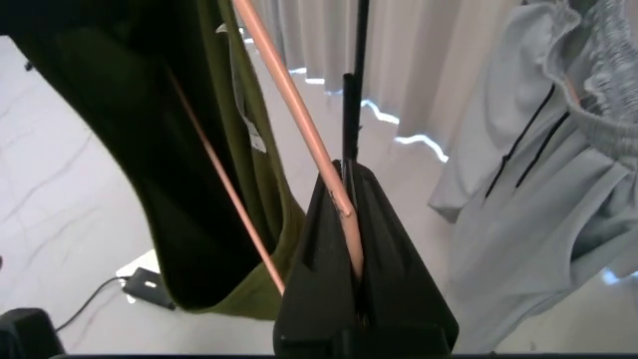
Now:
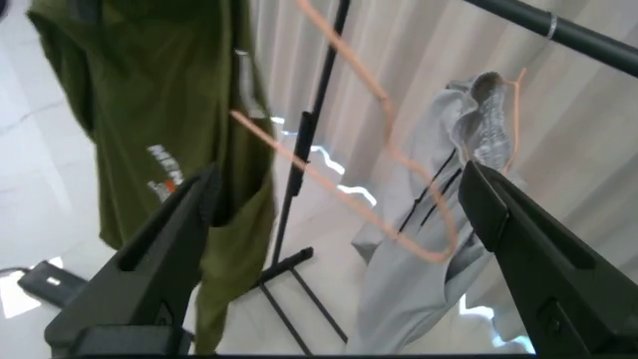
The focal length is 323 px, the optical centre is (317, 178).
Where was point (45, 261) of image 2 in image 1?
[140, 268]
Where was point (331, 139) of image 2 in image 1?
[377, 90]
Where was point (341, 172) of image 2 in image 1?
[395, 122]
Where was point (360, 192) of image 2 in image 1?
[420, 141]
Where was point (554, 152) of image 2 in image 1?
out of view
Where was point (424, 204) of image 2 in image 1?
[517, 161]
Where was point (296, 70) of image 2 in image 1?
[325, 23]
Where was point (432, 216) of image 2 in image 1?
[532, 175]
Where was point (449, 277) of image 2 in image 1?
[575, 256]
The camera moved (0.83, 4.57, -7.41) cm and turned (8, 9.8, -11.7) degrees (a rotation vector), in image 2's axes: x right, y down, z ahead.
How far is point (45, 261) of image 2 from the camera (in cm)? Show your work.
Same point in image 1: (140, 268)
Lens distortion: small
Without the rotation = (140, 268) rotated by (-8, -9.8, 11.7) degrees = (26, 282)
Parallax in y = 282 − 261 = 21 px
Pixels from centre = 282 − 178 = 104 px
Depth = (focal length × move down − pixels from centre × move ahead) ÷ parallax = (323 × 4.57 − 104 × (-7.41)) ÷ 21 = (1476.11 − (-770.64)) ÷ 21 = 2246.75 ÷ 21 = 107.0 cm
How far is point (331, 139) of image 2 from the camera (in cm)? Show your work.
Same point in image 1: (377, 90)
Lens distortion: small
Without the rotation = (377, 90) rotated by (-8, -9.8, 11.7) degrees = (332, 146)
Parallax in y = 146 − 139 = 7 px, too small to triangulate
Depth by eye ≈ 185.1 cm
